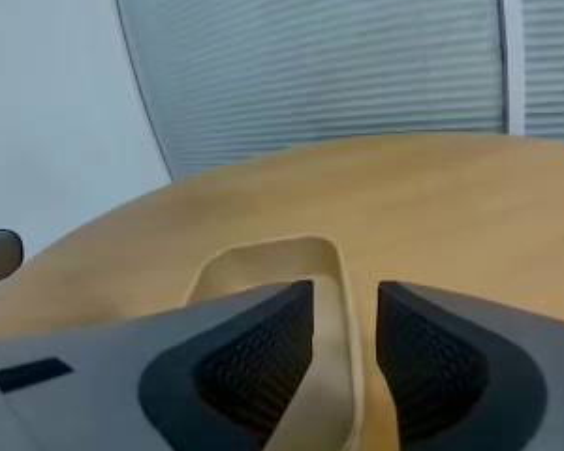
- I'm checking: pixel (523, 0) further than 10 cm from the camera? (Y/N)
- Y
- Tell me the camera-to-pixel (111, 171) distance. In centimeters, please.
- 93.9 cm
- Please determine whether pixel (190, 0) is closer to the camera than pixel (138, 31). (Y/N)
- Y
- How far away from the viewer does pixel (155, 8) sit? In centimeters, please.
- 62.7 cm
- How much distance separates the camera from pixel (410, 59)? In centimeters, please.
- 40.8 cm
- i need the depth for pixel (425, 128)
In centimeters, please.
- 48.0 cm
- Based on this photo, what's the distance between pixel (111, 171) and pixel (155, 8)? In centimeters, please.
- 54.8 cm
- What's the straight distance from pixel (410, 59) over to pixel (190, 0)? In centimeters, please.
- 55.2 cm
